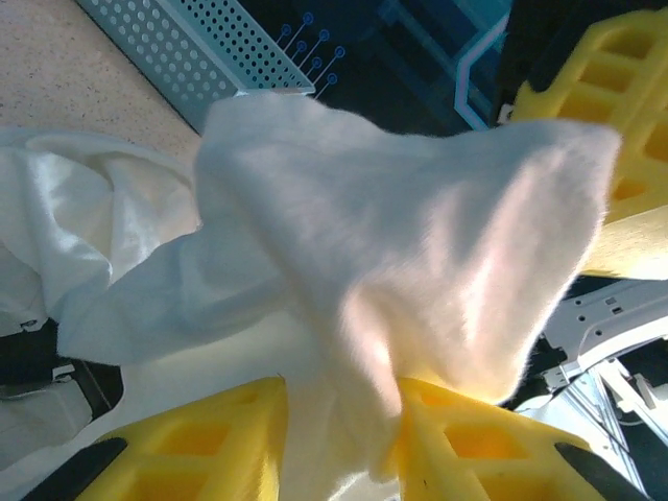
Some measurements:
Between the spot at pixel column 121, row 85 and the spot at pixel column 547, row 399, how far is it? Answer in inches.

About 21.9 inches.

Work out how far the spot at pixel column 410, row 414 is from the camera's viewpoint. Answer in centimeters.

Somewhere near 7.4 centimeters.

